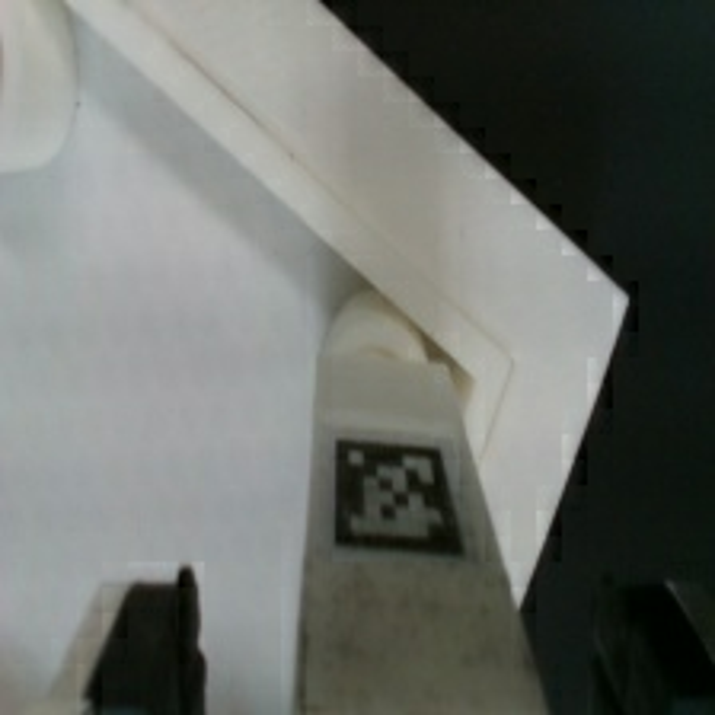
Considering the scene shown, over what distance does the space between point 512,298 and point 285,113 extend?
5.9 centimetres

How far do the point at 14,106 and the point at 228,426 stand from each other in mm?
71

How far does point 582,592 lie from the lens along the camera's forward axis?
0.16 metres

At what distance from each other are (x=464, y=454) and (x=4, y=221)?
0.14m

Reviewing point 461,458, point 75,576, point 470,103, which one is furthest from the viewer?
point 75,576

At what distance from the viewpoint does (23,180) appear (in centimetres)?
14.8

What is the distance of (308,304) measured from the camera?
14.9 cm

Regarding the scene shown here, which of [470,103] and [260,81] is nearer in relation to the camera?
[260,81]

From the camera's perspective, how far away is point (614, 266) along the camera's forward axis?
0.15m

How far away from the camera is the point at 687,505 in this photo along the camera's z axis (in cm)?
15.7

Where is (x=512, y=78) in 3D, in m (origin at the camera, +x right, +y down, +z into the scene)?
(0.042, -0.043, 0.142)

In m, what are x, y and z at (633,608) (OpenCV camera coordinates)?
(0.041, 0.022, 0.076)

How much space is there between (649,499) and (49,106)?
0.18m

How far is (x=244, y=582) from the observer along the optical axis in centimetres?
16.3

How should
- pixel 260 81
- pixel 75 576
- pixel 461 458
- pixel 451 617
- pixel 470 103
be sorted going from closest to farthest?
pixel 451 617 < pixel 461 458 < pixel 260 81 < pixel 470 103 < pixel 75 576

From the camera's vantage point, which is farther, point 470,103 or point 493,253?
point 470,103

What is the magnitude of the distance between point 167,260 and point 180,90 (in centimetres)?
4.0

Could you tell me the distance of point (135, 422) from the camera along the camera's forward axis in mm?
156

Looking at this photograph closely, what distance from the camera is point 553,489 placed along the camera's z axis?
0.13 m

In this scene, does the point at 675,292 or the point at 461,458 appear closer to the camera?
the point at 461,458

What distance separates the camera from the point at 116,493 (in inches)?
6.30

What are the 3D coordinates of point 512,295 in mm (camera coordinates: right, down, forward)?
(36, -8, 122)

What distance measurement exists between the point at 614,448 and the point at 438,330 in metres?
0.07
